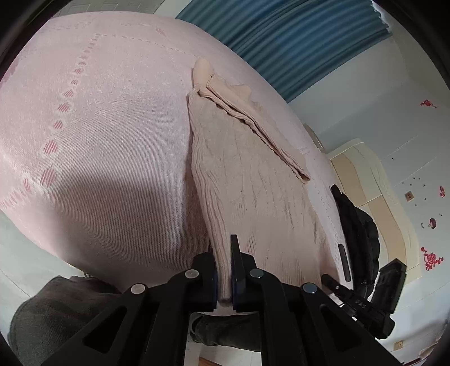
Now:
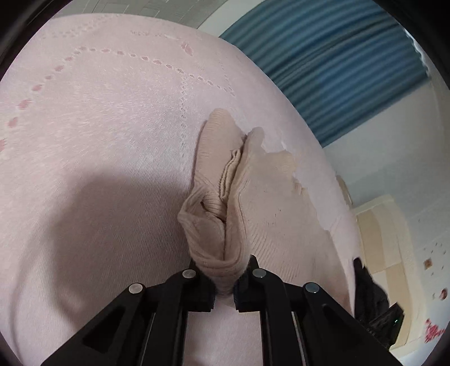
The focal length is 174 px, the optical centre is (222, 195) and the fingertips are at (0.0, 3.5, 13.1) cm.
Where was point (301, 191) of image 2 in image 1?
[260, 108]
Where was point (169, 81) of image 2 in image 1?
[160, 52]
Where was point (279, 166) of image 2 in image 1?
[241, 93]
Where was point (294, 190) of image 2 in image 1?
[254, 107]
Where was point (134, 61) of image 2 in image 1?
[135, 42]
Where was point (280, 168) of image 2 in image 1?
[242, 94]
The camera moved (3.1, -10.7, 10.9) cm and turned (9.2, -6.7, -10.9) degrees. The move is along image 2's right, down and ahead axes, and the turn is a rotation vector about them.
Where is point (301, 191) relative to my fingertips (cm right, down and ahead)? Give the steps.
Same point in image 1: (260, 108)
Lens distortion: too large to triangulate
Depth ≈ 31.2 cm
Right of the camera ≈ 15.5 cm
Down from the camera ≈ -0.8 cm
From the fingertips = (right, down, depth) - fingertips = (15.5, -0.8, 31.2) - (0.0, 3.5, 13.1) = (15.5, -4.3, 18.1) cm
Between the fingers? no
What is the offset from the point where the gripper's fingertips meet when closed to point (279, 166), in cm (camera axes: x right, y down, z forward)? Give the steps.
Same point in image 1: (241, 93)
Lens distortion: too large to triangulate
Depth ≈ 27.7 cm
Right of the camera ≈ 9.5 cm
Down from the camera ≈ -4.8 cm
From the fingertips = (right, down, depth) - fingertips = (9.5, -4.8, 27.7) - (0.0, 3.5, 13.1) = (9.5, -8.3, 14.6) cm
Between the fingers? no
